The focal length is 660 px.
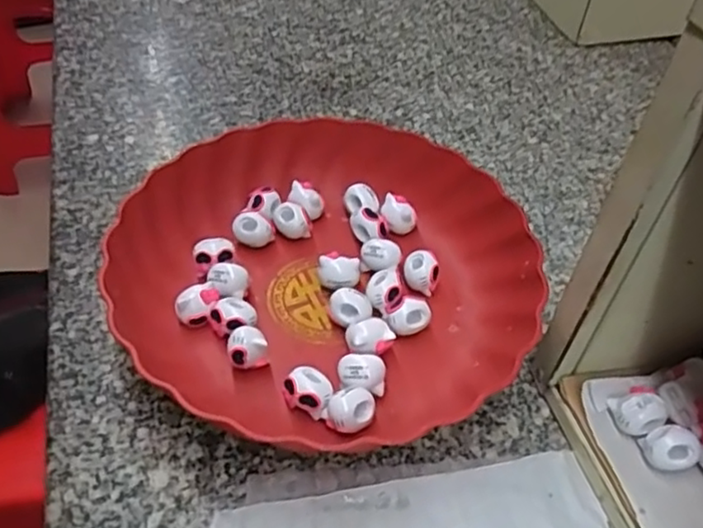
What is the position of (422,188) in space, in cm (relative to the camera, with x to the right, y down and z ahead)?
(4.9, -5.2, 45.5)

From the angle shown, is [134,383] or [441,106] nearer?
[134,383]

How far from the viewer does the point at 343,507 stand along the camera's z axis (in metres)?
0.317

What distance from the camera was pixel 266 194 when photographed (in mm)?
443

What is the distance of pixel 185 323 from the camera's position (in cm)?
38.1

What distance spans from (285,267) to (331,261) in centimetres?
4.0

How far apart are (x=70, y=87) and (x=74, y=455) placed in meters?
0.355

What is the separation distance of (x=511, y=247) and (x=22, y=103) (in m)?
2.014

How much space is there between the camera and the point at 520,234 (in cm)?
40.0

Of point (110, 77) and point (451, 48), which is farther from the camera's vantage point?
point (451, 48)

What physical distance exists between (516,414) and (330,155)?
0.713ft

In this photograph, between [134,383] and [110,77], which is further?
[110,77]

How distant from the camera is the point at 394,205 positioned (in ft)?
1.462

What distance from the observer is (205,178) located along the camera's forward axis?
0.428m

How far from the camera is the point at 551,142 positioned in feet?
1.808

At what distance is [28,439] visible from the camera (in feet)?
2.024

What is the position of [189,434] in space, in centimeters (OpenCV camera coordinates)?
(-8.4, 8.9, 34.2)

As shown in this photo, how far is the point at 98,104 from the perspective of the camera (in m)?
0.550

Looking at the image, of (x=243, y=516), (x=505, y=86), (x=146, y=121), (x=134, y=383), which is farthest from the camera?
(x=505, y=86)

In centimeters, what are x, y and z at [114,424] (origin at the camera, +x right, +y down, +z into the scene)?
(-12.4, 8.4, 34.4)

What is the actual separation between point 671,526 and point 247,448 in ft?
0.677

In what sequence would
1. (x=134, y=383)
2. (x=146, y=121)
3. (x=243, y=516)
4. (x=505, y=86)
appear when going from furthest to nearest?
1. (x=505, y=86)
2. (x=146, y=121)
3. (x=134, y=383)
4. (x=243, y=516)

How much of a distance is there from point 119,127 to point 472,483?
386mm
